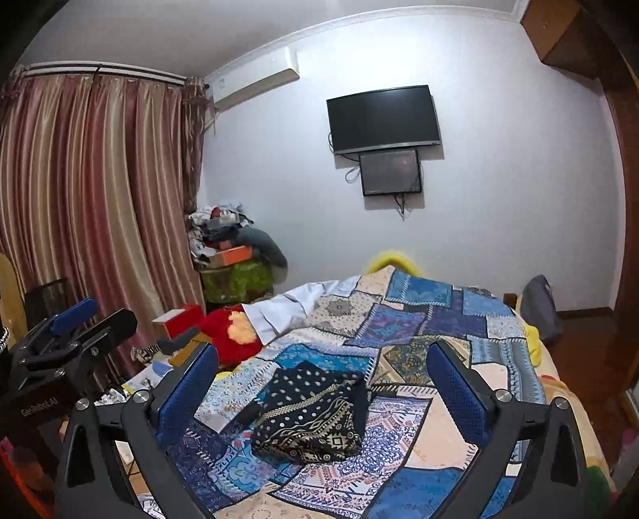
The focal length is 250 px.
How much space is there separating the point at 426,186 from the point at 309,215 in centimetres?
90.2

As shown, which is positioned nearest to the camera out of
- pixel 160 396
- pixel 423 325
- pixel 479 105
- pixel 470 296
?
pixel 160 396

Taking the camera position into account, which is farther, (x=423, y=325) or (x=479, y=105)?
(x=479, y=105)

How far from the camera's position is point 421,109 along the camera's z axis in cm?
132.8

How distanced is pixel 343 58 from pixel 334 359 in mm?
2051

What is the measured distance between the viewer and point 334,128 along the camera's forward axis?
159.5cm

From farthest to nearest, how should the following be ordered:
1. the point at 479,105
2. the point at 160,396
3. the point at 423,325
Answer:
the point at 479,105 → the point at 423,325 → the point at 160,396

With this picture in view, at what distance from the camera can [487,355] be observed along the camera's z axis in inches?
18.84

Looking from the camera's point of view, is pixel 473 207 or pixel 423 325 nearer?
pixel 423 325

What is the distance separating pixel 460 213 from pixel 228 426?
1695 millimetres

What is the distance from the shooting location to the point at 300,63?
159.8 cm

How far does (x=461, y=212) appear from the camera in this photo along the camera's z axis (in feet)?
4.77

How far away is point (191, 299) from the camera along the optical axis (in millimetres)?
1803

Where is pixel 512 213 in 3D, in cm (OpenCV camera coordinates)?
(132.0, -33.6, 129.3)

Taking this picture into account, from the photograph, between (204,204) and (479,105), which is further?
(204,204)

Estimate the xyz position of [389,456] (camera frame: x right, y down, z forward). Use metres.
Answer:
(0.113, 0.319, 0.293)

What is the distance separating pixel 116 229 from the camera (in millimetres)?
1322

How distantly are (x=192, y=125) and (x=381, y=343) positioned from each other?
2.43 m

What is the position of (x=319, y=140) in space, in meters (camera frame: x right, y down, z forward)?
(0.002, -0.905, 1.724)

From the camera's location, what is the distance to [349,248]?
1.84 m

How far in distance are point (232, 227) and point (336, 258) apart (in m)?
0.83

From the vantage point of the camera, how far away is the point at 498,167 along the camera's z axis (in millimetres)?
1263

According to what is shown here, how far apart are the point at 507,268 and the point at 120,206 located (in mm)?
2835
